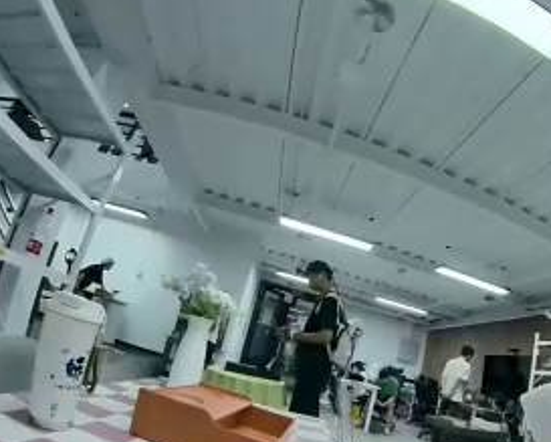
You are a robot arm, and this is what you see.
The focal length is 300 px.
The picture puts the spot at pixel (156, 120) at a depth of 3.1 m.
The depth at the spot at pixel (315, 279) is 2.4 m.
Ranking the spot at pixel (497, 71) and the spot at pixel (218, 233) by depth, the farther comes out as the spot at pixel (218, 233).
Of the pair the spot at pixel (138, 249) and the spot at pixel (313, 392), the one farther out is the spot at pixel (138, 249).
